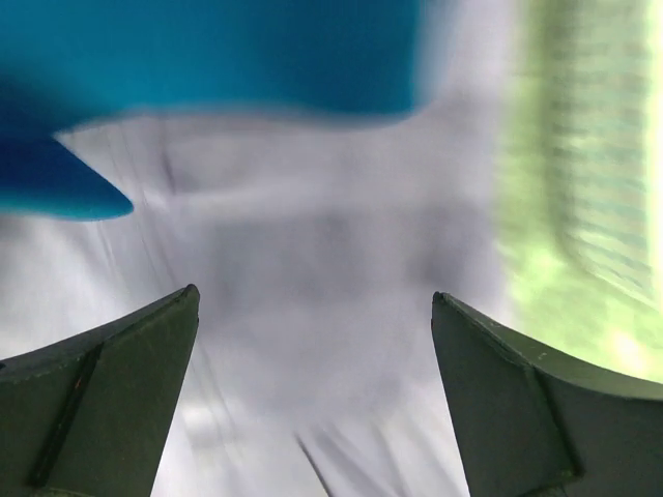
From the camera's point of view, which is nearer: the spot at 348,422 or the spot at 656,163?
the spot at 656,163
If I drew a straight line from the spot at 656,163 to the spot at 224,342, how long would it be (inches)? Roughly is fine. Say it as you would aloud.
eight inches
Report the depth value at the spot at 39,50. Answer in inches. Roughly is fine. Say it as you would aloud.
six inches
